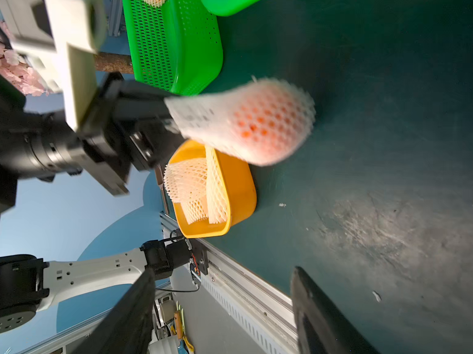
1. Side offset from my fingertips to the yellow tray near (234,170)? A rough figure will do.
Right by 0.02 m
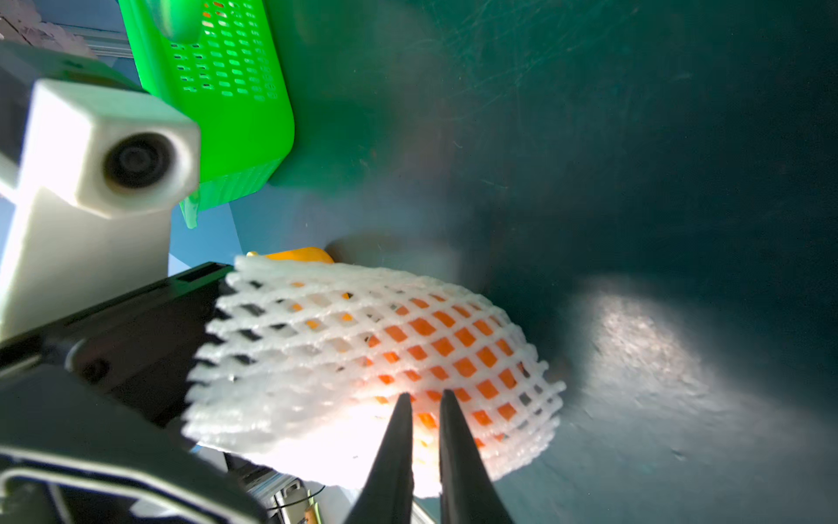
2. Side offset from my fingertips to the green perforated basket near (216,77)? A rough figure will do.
Left by 0.16 m
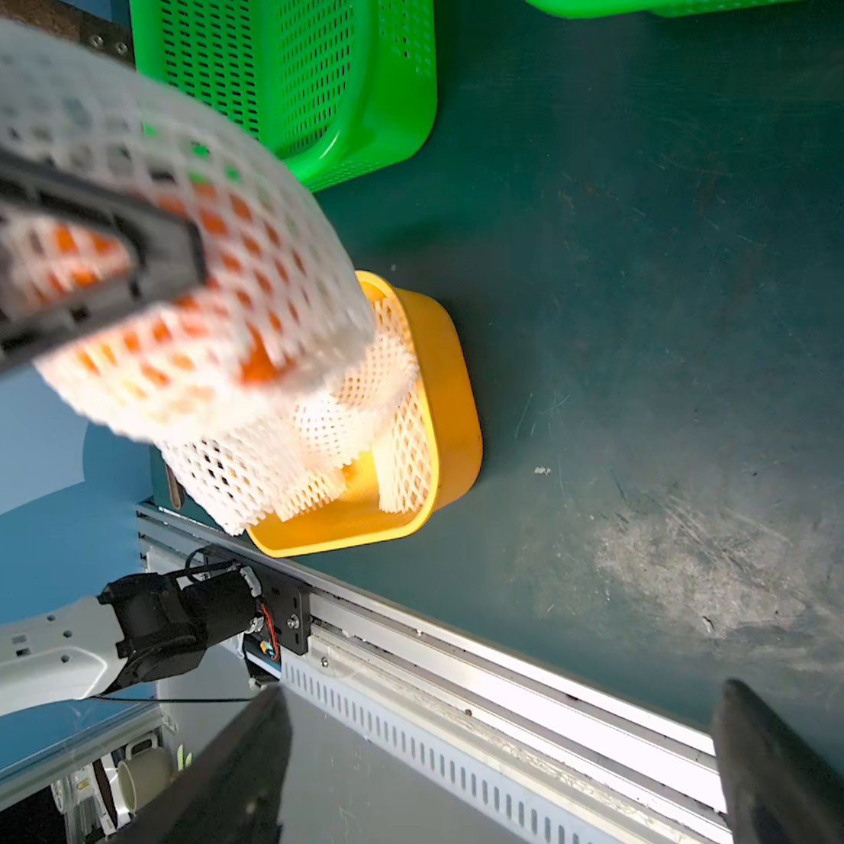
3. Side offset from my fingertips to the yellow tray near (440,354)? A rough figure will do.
Left by 0.04 m
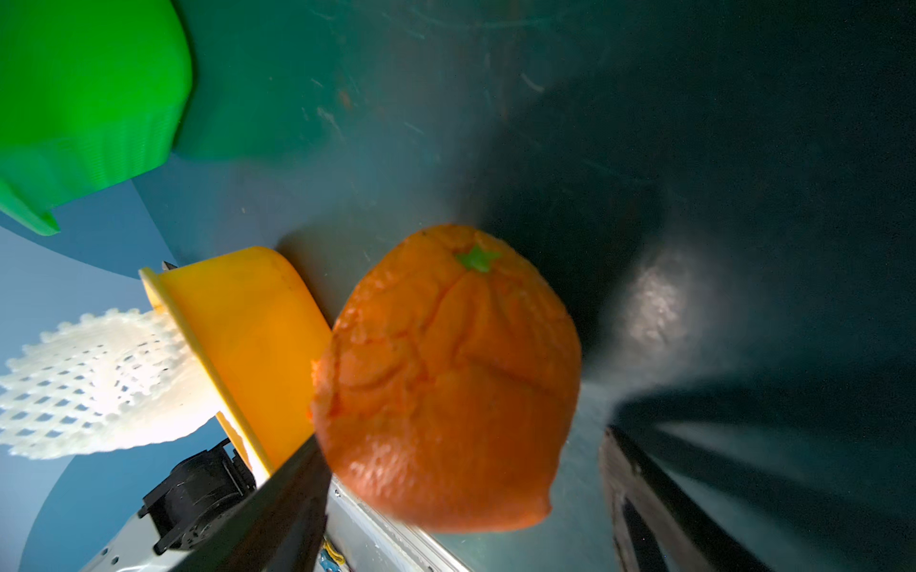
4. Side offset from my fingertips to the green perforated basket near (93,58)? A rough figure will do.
Left by 0.17 m
